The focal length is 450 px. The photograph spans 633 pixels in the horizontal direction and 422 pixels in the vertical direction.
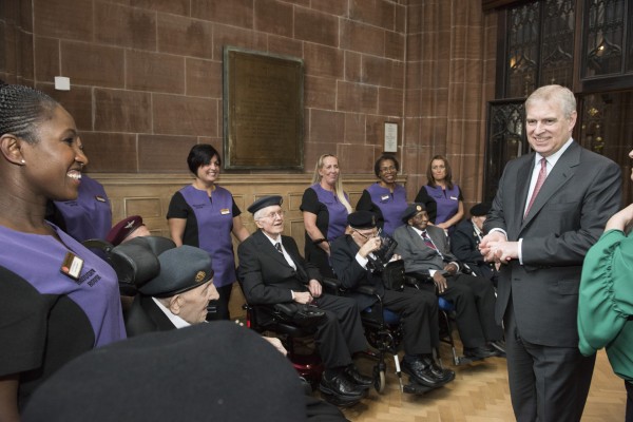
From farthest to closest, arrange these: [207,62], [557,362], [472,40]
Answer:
[472,40] > [207,62] > [557,362]

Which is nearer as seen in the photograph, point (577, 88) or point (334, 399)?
point (334, 399)

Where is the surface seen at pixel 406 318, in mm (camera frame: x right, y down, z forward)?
(680, 807, 3414)

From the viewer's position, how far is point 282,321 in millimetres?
3125

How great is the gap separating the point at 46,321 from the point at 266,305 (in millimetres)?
2342

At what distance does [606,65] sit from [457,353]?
3474mm

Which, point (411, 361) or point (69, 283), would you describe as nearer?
point (69, 283)

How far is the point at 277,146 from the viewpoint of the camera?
5148mm

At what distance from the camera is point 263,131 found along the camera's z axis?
4996 mm

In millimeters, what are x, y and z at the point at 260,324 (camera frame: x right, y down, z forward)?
(-400, 804, 3209)

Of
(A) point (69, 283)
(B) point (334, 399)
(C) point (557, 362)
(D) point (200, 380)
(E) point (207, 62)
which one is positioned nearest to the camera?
(D) point (200, 380)

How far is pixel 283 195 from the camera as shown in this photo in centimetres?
511

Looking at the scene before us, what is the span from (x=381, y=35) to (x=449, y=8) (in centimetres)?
94

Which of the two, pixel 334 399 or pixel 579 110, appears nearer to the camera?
pixel 334 399

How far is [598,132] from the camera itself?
8836mm

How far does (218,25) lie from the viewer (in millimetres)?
4637

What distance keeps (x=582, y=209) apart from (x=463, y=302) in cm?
199

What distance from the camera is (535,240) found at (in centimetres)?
191

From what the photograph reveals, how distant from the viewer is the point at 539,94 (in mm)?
1958

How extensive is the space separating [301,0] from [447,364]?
13.8ft

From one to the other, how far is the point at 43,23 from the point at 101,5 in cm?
51

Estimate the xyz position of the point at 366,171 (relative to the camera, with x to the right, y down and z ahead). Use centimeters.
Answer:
(67, -53, 609)

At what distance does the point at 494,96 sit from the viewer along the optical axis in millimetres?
5996
